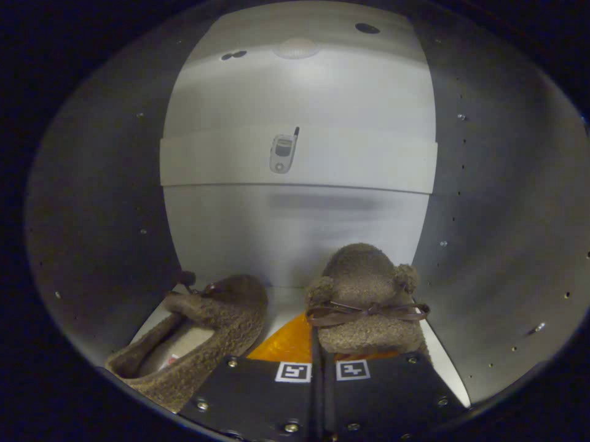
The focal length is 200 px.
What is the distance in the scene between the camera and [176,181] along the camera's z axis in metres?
0.22

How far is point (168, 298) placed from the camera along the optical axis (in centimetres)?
13.3

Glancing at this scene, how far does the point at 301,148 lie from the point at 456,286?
0.22m

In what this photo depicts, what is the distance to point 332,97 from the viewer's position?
0.580 feet

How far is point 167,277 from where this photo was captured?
24.0 centimetres

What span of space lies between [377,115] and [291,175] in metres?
0.12

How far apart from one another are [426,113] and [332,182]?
0.15 m

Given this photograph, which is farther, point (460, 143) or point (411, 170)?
point (411, 170)

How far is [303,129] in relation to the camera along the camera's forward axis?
192 mm

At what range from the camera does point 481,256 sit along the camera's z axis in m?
0.11

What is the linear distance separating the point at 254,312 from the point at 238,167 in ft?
0.57

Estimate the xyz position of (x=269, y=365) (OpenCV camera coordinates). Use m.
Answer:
(-0.014, 0.070, 0.064)

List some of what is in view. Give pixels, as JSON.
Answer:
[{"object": "shoe cabinet", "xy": [509, 215]}]

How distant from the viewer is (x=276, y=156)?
205 millimetres

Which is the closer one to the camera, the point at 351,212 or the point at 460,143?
the point at 460,143

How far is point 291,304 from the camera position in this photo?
23.4 centimetres

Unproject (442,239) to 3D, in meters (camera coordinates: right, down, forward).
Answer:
(0.151, 0.020, 0.167)

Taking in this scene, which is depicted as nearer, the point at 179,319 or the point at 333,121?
the point at 179,319
